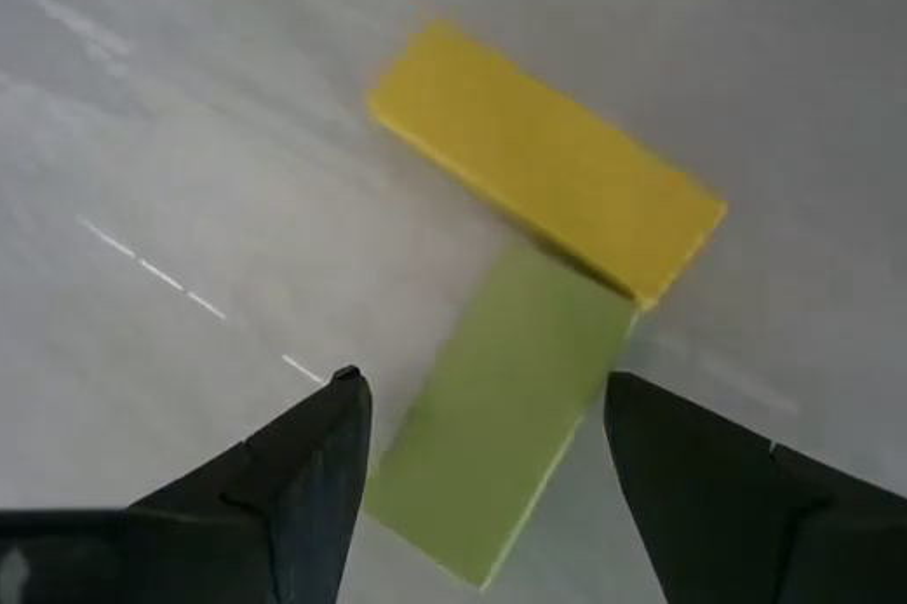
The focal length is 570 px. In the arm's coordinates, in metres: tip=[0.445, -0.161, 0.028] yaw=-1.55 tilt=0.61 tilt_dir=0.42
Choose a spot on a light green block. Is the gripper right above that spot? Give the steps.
Light green block: pixel (526, 361)
Spot straight below the gripper: (502, 395)
Offset right in the image ≈ 0.005 m
Offset up in the image ≈ 0.007 m
Image right, in the arm's axes = (cos(yaw), sin(yaw)) = (cos(-1.55), sin(-1.55)) = (0.021, -1.000)
Image up, in the arm's axes = (-sin(yaw), cos(yaw)) = (1.000, 0.021)
Move = offset right × image right + offset up × image up = 0.005 × (0.021, -1.000) + 0.007 × (1.000, 0.021) = (0.007, -0.005) m
Goal = tip + move = (0.445, -0.161) + (0.007, -0.005) = (0.452, -0.166) m
Length of the move = √(0.007² + (-0.005)²) = 0.009 m
Lined up (within 0.02 m)? 0.009 < 0.02, so yes
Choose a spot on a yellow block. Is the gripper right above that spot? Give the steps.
Yellow block: pixel (537, 154)
Spot straight below the gripper: (502, 395)
Offset right in the image ≈ 0.009 m
Offset up in the image ≈ 0.052 m
Image right, in the arm's axes = (cos(yaw), sin(yaw)) = (cos(-1.55), sin(-1.55)) = (0.021, -1.000)
Image up, in the arm's axes = (-sin(yaw), cos(yaw)) = (1.000, 0.021)
Move = offset right × image right + offset up × image up = 0.009 × (0.021, -1.000) + 0.052 × (1.000, 0.021) = (0.052, -0.008) m
Goal = tip + move = (0.445, -0.161) + (0.052, -0.008) = (0.497, -0.169) m
Length of the move = √(0.052² + (-0.008)²) = 0.053 m
Lined up (within 0.02 m)? 0.053 ≥ 0.02, so no
